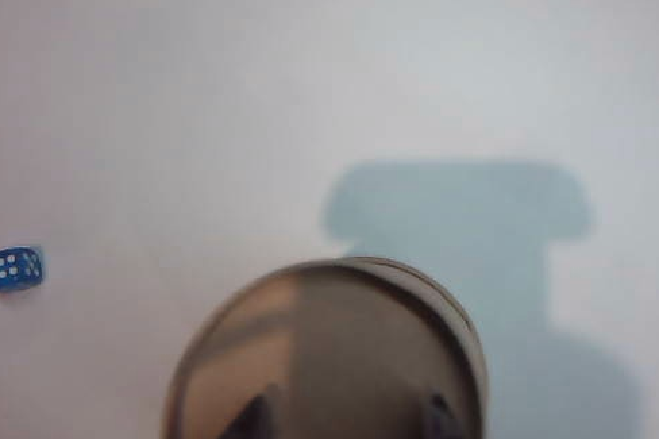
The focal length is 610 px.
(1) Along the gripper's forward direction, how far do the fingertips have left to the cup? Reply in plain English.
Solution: 0.006 m or so.
